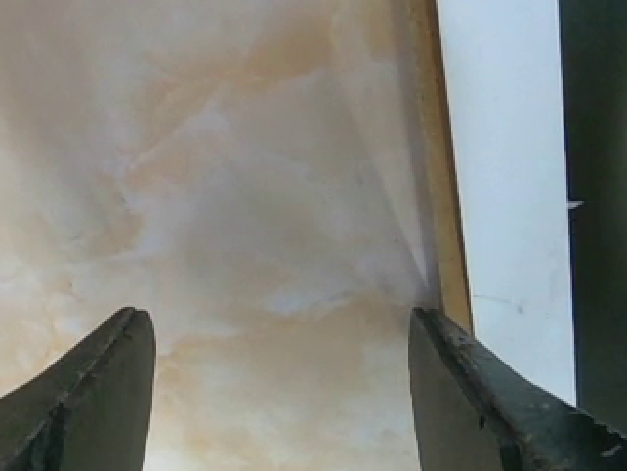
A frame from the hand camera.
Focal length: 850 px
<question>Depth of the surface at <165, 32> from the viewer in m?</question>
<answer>~0.14 m</answer>
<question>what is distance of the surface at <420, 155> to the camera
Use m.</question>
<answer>~0.14 m</answer>
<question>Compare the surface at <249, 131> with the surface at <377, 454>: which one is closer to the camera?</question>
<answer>the surface at <249, 131></answer>
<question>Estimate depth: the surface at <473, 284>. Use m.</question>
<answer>~0.14 m</answer>
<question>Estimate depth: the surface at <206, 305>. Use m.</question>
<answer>~0.16 m</answer>
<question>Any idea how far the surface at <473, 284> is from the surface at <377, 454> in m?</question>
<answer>~0.05 m</answer>
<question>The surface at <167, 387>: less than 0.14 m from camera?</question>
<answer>no</answer>
